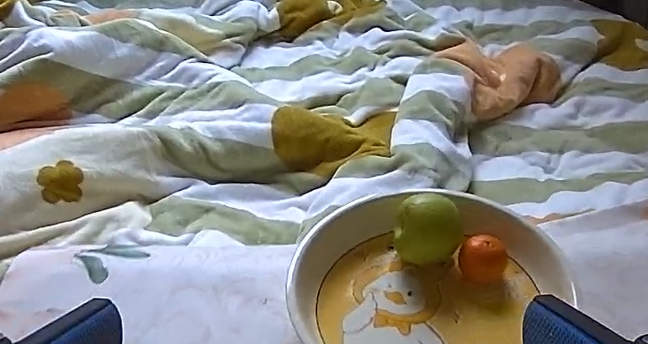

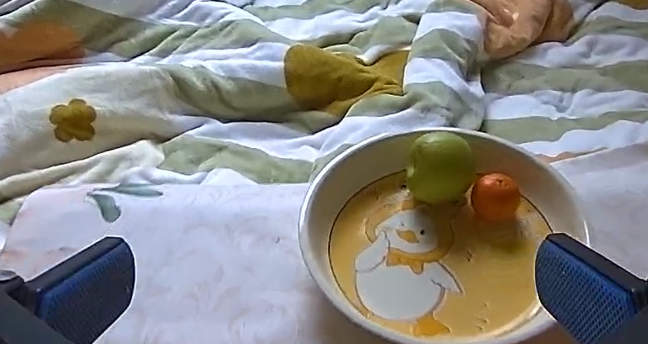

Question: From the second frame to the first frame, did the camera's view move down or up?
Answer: up

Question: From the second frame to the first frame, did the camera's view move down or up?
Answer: up

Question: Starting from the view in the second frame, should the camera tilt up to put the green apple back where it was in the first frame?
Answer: yes

